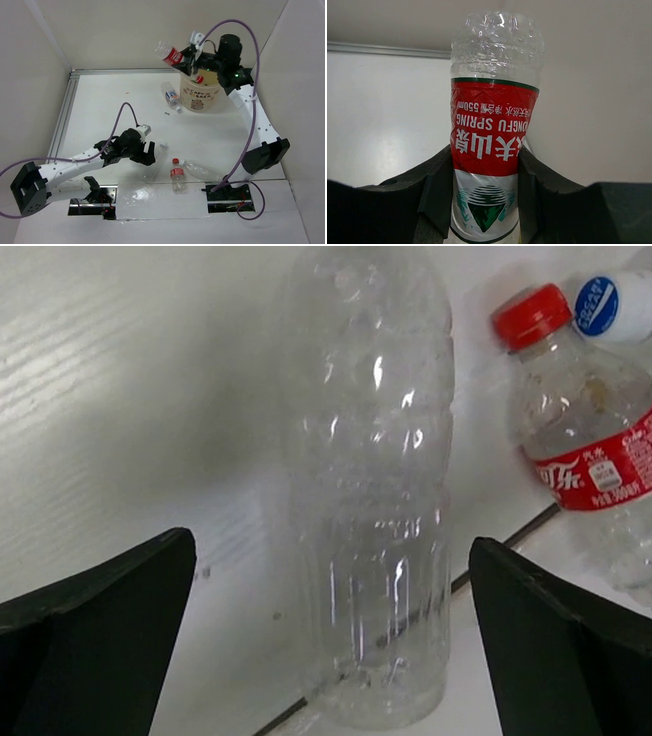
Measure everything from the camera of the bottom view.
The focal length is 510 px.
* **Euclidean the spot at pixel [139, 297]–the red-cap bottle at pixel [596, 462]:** 0.193 m
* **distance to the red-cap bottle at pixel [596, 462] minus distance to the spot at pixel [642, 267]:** -0.037 m
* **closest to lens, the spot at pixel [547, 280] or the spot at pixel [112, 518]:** the spot at pixel [112, 518]
